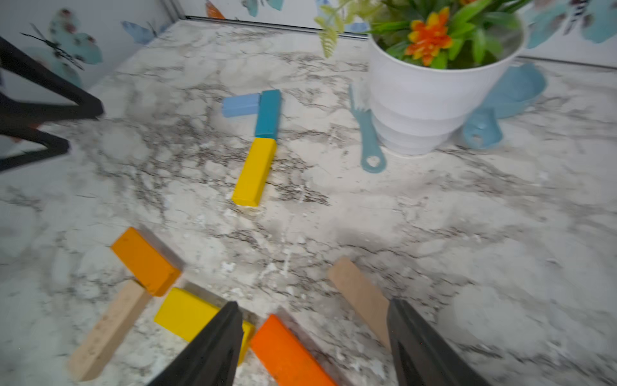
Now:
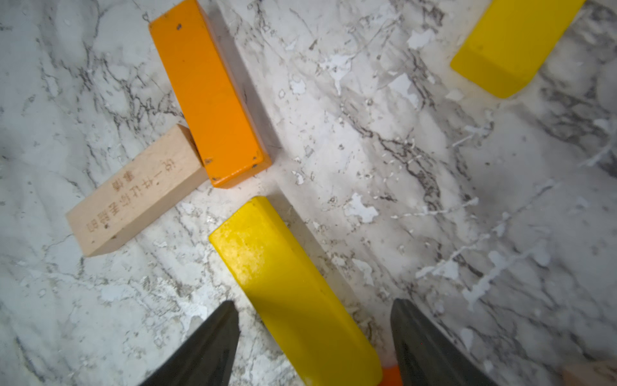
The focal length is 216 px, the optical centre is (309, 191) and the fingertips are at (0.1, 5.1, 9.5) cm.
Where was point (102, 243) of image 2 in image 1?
[90, 365]
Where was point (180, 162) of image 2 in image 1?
[132, 294]
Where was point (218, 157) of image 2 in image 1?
[151, 281]
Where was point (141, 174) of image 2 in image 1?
[112, 312]
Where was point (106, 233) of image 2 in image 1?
[92, 357]
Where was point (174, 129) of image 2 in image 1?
[128, 281]
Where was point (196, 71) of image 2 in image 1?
[136, 252]
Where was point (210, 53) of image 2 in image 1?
[142, 243]
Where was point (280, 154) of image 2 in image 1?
[184, 266]
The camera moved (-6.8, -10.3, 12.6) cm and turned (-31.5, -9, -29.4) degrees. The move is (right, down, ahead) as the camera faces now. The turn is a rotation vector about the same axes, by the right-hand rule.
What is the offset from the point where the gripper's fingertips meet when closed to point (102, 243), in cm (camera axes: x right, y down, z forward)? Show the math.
Same point in image 1: (90, 365)
Lens distortion: small, but non-square pixels can throw off triangulation
Depth ≈ 10.6 cm
Right of the camera ≈ -10.2 cm
Down from the camera ≈ 2.4 cm
From the fingertips = (right, down, depth) - fingertips = (-10.2, 2.4, 10.6) - (0.1, 5.1, 9.5) = (-10.3, -2.7, 1.1) cm
If I closed now, would that point be between the fingertips? no
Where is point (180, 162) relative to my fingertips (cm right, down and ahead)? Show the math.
Same point in image 1: (132, 294)
Lens distortion: small, but non-square pixels can throw off triangulation
Depth ≈ 10.4 cm
Right of the camera = (x - centre x) · depth / focal length = (180 - 309) · 10.4 / 216 = -6.2 cm
Down from the camera = (y - centre y) · depth / focal length = (162 - 191) · 10.4 / 216 = -1.4 cm
From the fingertips = (right, down, depth) - fingertips = (-6.2, -1.4, 10.4) - (0.1, 5.1, 9.5) = (-6.3, -6.5, 0.9) cm
If I closed now, would that point be between the fingertips? no
